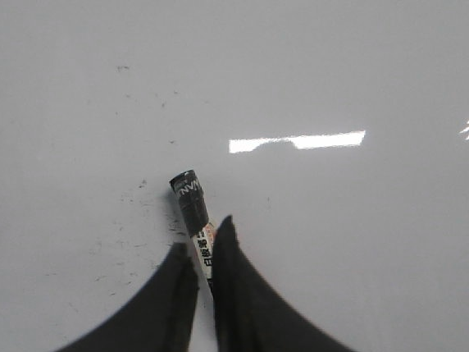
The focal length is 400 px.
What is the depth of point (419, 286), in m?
0.327
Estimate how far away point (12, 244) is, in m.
0.324
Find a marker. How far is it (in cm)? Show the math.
Position in the image: (185, 185)
Edges: (189, 234), (213, 225)
Size in the image = √((213 − 189)² + (234 − 225)²) = 26 px
Physical size ≈ 2.0 cm
Depth = focal length × physical size ÷ size in the image = 400 × 2.0 ÷ 26 = 30.8 cm
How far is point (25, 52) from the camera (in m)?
0.324
